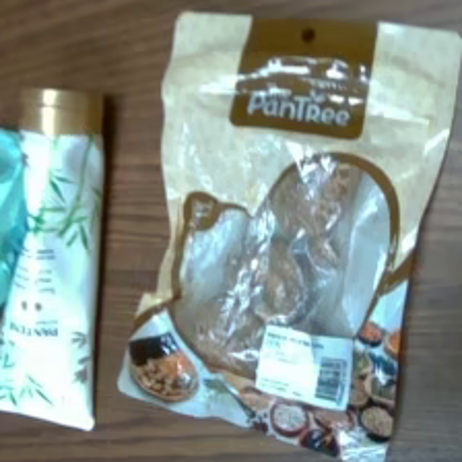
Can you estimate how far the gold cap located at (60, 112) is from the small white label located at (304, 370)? Somewhere around 7.8 inches.
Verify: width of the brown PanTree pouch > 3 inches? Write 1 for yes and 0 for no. 1
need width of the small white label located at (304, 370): Close to 1.8 inches.
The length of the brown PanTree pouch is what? Roughly 8.8 inches at its longest.
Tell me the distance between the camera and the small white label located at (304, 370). That's 13.8 inches.
